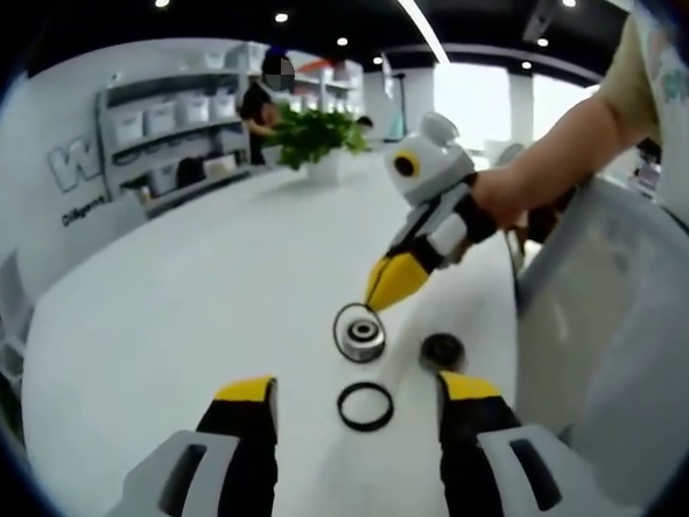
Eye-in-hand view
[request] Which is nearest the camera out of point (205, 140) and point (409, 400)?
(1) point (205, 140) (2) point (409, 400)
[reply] 2
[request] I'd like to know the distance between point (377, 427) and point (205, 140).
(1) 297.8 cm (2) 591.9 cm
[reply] 1
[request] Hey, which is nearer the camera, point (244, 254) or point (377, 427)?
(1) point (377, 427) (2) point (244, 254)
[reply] 1
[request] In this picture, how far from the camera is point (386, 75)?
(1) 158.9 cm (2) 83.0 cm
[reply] 1
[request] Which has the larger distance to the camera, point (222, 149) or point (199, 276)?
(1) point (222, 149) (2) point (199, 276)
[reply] 1
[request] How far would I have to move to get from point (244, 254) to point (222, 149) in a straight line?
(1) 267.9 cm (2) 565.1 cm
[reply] 1
